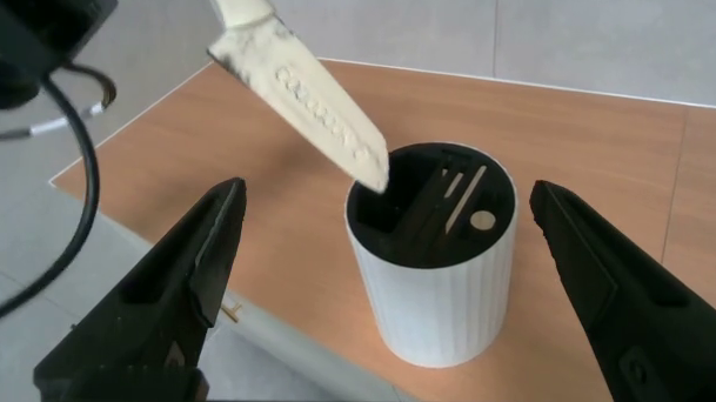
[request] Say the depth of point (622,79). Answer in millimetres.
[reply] 632 millimetres
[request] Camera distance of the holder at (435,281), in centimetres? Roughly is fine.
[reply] 30 centimetres
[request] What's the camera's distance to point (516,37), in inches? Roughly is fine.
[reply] 27 inches
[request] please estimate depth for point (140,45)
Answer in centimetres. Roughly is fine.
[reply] 92 centimetres
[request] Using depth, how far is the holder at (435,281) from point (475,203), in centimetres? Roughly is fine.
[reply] 8 centimetres
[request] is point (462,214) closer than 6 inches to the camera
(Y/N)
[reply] N
